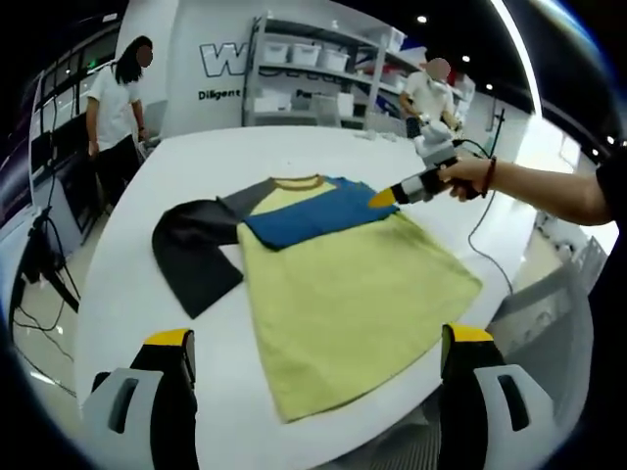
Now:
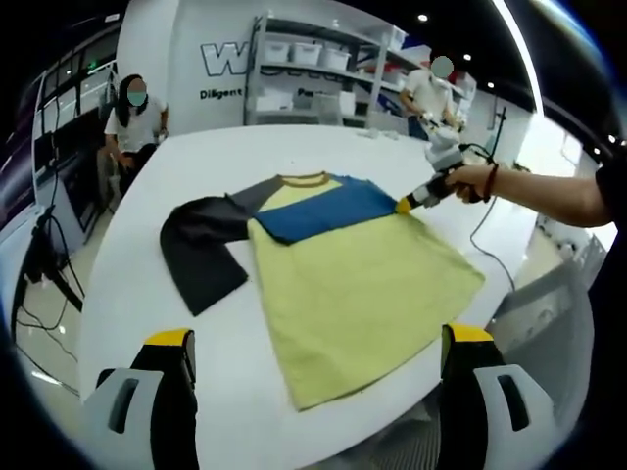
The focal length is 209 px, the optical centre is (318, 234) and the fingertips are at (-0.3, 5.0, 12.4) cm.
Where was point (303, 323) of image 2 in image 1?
[292, 332]
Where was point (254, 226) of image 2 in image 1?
[244, 231]
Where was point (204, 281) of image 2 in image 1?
[197, 283]
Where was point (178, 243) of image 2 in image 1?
[170, 246]
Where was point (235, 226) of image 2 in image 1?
[225, 230]
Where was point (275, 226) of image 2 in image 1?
[265, 231]
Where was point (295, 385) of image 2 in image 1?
[281, 397]
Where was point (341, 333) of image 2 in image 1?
[331, 343]
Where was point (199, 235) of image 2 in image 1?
[190, 239]
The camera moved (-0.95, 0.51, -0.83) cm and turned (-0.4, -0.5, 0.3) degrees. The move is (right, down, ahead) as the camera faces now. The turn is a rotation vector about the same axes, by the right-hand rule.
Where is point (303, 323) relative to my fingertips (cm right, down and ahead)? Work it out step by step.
Match in image 1: (292, 332)
Lens distortion: small
Without the rotation = (292, 332) rotated by (0.4, 0.5, -0.3) degrees = (294, 330)
Shift in x = 294 - 303 = -9 px, too small to triangulate
Estimated depth ≈ 21.2 cm
Right of the camera ≈ -1.6 cm
Down from the camera ≈ 9.7 cm
Offset = (right, down, depth) - fingertips = (-1.6, 9.7, 21.2) - (-0.3, 5.0, 12.4) = (-1.3, 4.7, 8.8) cm
Would the fingertips close on that exact spot? no
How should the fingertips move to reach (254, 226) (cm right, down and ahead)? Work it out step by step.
Match in image 1: (244, 231)
Lens distortion: small
Without the rotation = (244, 231) rotated by (0.4, 0.5, -0.3) degrees = (246, 230)
Shift in x = 246 - 254 = -8 px, too small to triangulate
Estimated depth ≈ 31.6 cm
Right of the camera ≈ -10.0 cm
Down from the camera ≈ -1.3 cm
Offset = (right, down, depth) - fingertips = (-10.0, -1.3, 31.6) - (-0.3, 5.0, 12.4) = (-9.7, -6.3, 19.2) cm
Would the fingertips close on that exact spot? no
